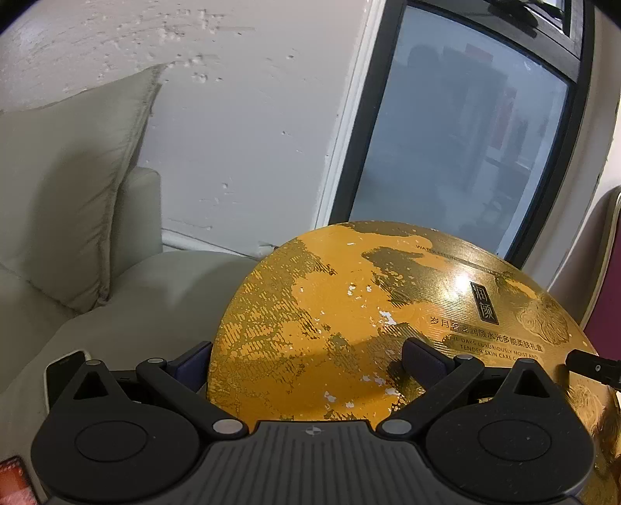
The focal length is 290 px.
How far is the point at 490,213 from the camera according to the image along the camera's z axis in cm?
49.4

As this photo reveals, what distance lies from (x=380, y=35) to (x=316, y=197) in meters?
0.32

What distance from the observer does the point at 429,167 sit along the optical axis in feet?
1.61

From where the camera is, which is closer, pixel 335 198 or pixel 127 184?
pixel 127 184

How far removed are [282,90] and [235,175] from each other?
0.18 meters

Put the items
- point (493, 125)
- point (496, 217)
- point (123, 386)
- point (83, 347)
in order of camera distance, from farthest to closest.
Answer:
point (496, 217), point (493, 125), point (83, 347), point (123, 386)

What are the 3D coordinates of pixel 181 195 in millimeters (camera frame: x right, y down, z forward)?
(-272, -156, 533)

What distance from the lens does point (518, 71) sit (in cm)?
34.1

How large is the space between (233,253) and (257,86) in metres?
0.33

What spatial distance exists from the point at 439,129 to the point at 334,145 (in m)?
0.20

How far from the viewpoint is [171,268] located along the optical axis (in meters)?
0.45

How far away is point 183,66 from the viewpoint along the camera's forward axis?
0.39 m

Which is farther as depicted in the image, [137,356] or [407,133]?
[407,133]

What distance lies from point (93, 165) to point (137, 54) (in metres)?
0.27

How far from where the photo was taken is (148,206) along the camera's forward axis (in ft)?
1.66

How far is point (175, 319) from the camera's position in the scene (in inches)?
14.30

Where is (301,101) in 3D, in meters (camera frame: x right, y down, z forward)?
(-0.021, -0.273, 0.406)

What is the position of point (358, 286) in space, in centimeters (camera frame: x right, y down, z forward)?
(2.6, 0.8, 17.1)

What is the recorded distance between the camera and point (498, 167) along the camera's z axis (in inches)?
17.43

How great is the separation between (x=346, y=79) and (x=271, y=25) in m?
0.16

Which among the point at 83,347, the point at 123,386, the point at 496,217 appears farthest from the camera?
the point at 496,217

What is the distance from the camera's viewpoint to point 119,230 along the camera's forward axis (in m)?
0.43

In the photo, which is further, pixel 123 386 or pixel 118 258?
pixel 118 258
